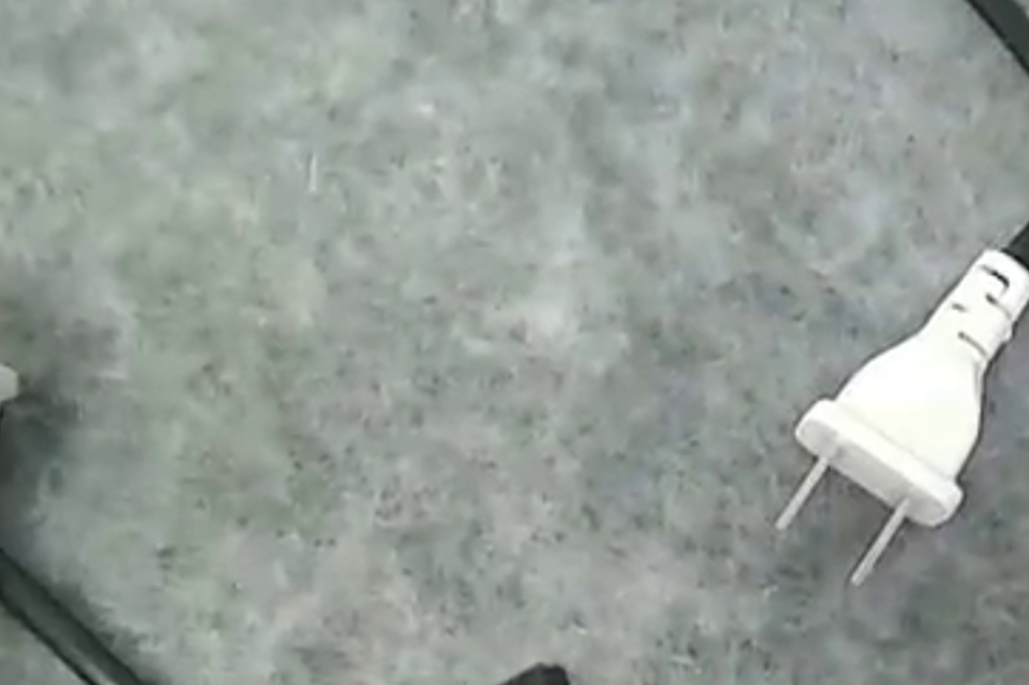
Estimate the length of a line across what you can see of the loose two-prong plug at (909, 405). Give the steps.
True size ≈ 1.9 cm
Edges: (870, 362), (963, 465)
Size in the image = √((963 − 870)² + (465 − 362)²) = 139 px
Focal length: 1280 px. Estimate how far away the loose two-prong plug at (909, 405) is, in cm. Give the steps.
Depth = focal length × true size / size in the image = 1280 × 1.9 / 139 = 17.5 cm
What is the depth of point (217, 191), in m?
0.188
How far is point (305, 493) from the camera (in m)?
0.184
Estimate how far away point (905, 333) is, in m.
0.188
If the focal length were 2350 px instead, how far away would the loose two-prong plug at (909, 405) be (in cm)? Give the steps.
Depth = focal length × true size / size in the image = 2350 × 1.9 / 139 = 32.1 cm
